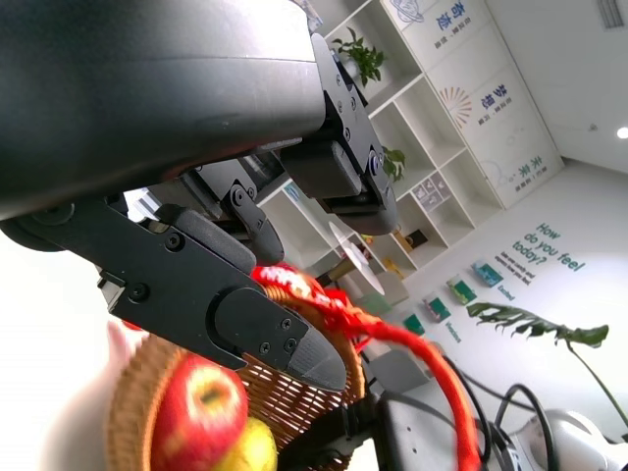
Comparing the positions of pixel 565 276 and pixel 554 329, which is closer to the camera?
pixel 554 329

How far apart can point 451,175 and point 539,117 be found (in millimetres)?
870

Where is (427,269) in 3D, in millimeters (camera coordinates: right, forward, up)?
(1026, 3707, -322)

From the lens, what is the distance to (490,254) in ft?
11.000

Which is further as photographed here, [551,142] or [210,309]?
[551,142]

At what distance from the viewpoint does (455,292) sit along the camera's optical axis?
10.778ft

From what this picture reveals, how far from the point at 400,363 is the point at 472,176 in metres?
2.011

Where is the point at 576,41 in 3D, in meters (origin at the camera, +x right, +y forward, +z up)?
(1.688, 2.531, 1.276)

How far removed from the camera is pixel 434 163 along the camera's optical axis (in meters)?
3.525

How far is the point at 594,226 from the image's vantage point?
2898 millimetres

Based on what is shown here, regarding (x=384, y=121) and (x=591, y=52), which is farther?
(x=384, y=121)

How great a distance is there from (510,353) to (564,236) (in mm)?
1077

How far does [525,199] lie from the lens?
11.670 feet

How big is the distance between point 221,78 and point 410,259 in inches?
153.37

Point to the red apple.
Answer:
[197,413]

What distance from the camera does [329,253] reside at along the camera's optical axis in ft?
11.972

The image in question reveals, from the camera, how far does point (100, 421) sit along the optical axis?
273 mm

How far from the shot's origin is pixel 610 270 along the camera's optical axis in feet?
8.436
